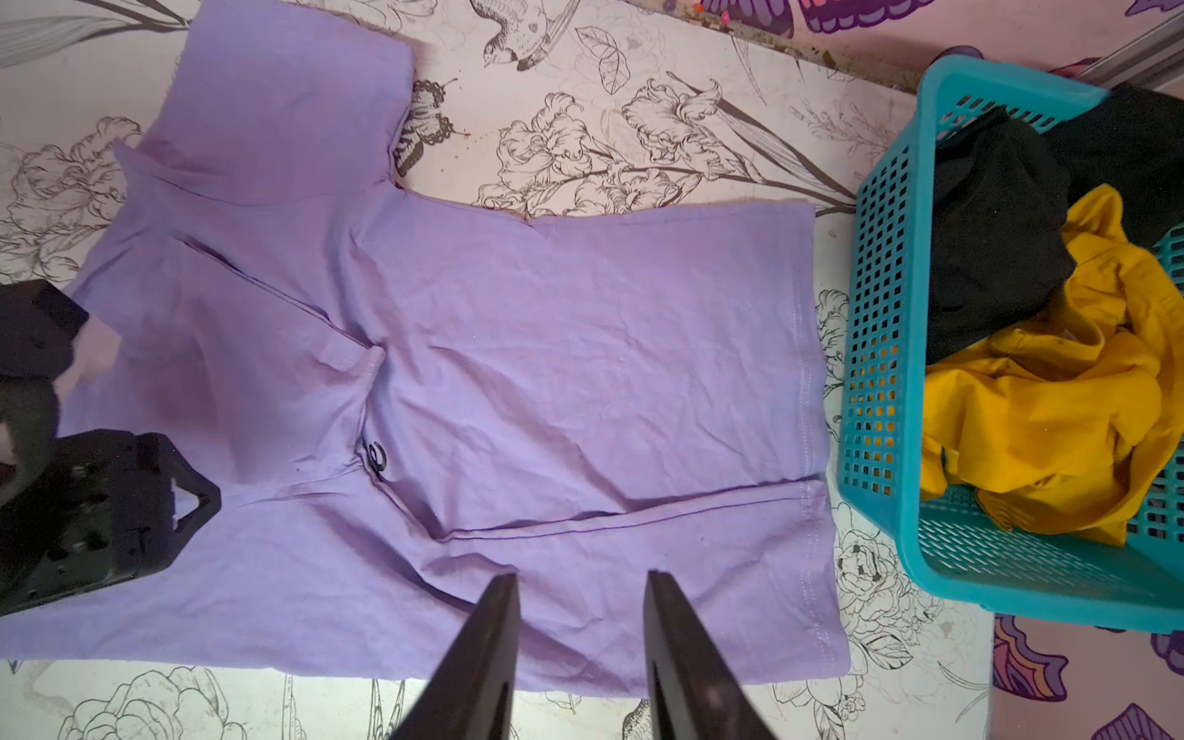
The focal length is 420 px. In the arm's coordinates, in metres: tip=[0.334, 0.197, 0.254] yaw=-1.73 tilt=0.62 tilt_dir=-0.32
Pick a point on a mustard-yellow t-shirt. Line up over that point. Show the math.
Mustard-yellow t-shirt: pixel (1058, 411)
Going straight down, the gripper lands at: (550, 476)
Gap right in the picture ≈ 0.333 m
Gap up in the picture ≈ 0.049 m
Picture right, in the arm's axes = (cos(yaw), sin(yaw)) = (cos(-1.73), sin(-1.73)) = (-0.159, -0.987)
Picture up, in the arm's axes = (-sin(yaw), cos(yaw)) = (0.987, -0.159)
Move = gap right × picture right + gap up × picture up = 0.333 × (-0.159, -0.987) + 0.049 × (0.987, -0.159) = (-0.005, -0.336) m
New position = tip + move = (0.334, 0.197) + (-0.005, -0.336) = (0.329, -0.139) m
Length of the move = √((-0.005)² + (-0.336)²) = 0.336 m
Already lined up (within 0.02 m)? 0.336 ≥ 0.02, so no
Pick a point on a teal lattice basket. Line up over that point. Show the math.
Teal lattice basket: pixel (885, 321)
Going straight down, the gripper lands at: (550, 476)
Gap right in the picture ≈ 0.257 m
Gap up in the picture ≈ 0.115 m
Picture right, in the arm's axes = (cos(yaw), sin(yaw)) = (cos(-1.73), sin(-1.73)) = (-0.159, -0.987)
Picture up, in the arm's axes = (-sin(yaw), cos(yaw)) = (0.987, -0.159)
Move = gap right × picture right + gap up × picture up = 0.257 × (-0.159, -0.987) + 0.115 × (0.987, -0.159) = (0.073, -0.272) m
New position = tip + move = (0.334, 0.197) + (0.073, -0.272) = (0.407, -0.075) m
Length of the move = √(0.073² + (-0.272)²) = 0.282 m
Already lined up (within 0.02 m)? 0.282 ≥ 0.02, so no
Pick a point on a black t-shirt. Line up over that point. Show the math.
Black t-shirt: pixel (993, 243)
Going straight down, the gripper lands at: (550, 476)
Gap right in the picture ≈ 0.312 m
Gap up in the picture ≈ 0.162 m
Picture right, in the arm's axes = (cos(yaw), sin(yaw)) = (cos(-1.73), sin(-1.73)) = (-0.159, -0.987)
Picture up, in the arm's axes = (-sin(yaw), cos(yaw)) = (0.987, -0.159)
Move = gap right × picture right + gap up × picture up = 0.312 × (-0.159, -0.987) + 0.162 × (0.987, -0.159) = (0.110, -0.334) m
New position = tip + move = (0.334, 0.197) + (0.110, -0.334) = (0.444, -0.137) m
Length of the move = √(0.110² + (-0.334)²) = 0.352 m
Already lined up (within 0.02 m)? 0.352 ≥ 0.02, so no
